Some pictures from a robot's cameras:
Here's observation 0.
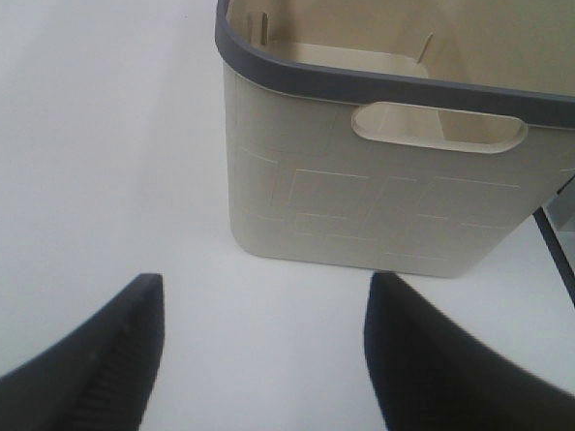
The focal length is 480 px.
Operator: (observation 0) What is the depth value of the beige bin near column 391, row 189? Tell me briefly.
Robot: Approximately 12.3 inches.
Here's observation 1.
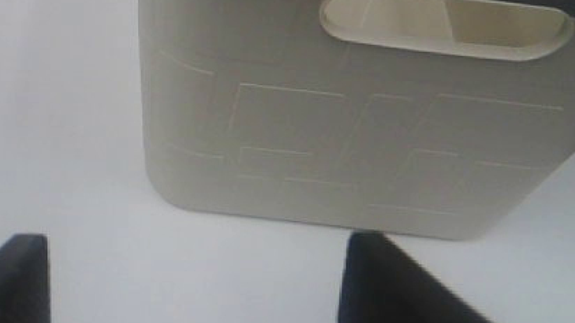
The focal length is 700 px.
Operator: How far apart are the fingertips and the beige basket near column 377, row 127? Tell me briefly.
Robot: Estimated at 8.7 inches.
